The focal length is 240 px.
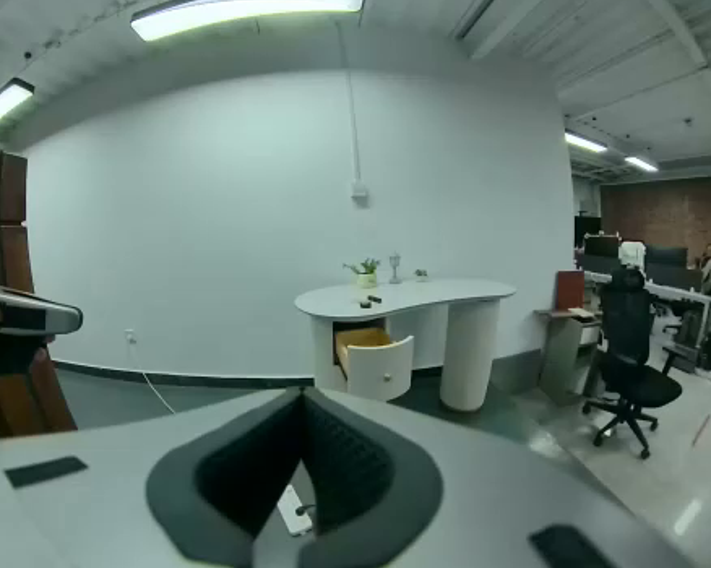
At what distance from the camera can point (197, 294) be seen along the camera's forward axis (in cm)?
144.3

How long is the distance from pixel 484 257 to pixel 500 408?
1050 mm

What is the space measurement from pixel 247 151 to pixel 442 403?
2082 millimetres

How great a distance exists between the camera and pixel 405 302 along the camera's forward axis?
1.132 meters

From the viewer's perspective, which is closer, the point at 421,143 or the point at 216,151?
the point at 216,151

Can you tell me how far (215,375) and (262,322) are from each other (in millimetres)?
586

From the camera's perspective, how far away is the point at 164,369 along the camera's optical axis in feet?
4.909

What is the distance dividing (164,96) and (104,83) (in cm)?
72.8

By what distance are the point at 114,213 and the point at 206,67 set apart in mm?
1286

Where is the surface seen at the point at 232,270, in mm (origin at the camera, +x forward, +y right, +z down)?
(1458, -789, -85)

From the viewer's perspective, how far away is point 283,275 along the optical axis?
152.0 cm

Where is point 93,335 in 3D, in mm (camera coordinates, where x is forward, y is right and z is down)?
(1329, -2140, 480)

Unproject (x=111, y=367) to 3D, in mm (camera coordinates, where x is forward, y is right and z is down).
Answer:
(1408, -2014, 766)

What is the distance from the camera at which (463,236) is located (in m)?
1.687

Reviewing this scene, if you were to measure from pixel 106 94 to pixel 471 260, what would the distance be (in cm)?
314.5

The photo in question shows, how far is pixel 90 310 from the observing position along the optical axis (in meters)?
1.292

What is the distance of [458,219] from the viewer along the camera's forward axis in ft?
5.448

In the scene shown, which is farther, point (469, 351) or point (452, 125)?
point (452, 125)

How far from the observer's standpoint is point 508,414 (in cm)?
149.7

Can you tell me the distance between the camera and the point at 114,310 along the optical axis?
1.339m
